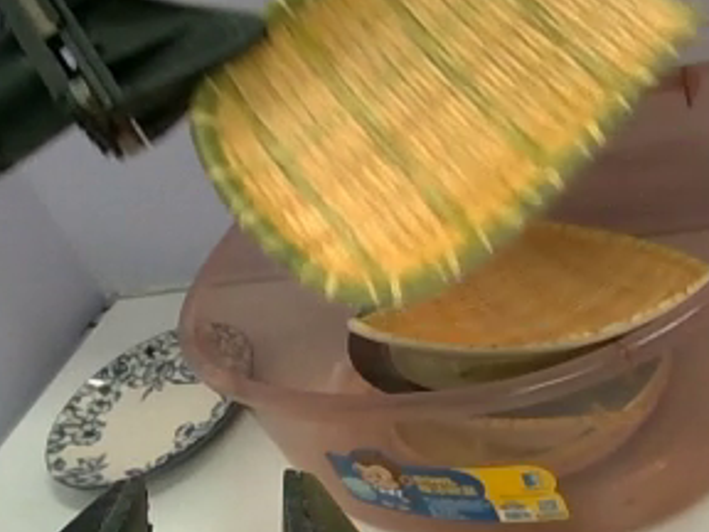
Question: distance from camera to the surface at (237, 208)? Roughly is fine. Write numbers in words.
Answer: forty-four centimetres

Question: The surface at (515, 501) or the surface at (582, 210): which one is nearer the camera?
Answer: the surface at (515, 501)

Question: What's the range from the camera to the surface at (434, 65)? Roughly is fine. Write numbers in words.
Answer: forty-six centimetres

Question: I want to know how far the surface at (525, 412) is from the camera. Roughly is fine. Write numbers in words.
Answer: fifty-one centimetres

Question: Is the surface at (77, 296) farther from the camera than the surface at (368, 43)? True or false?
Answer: true

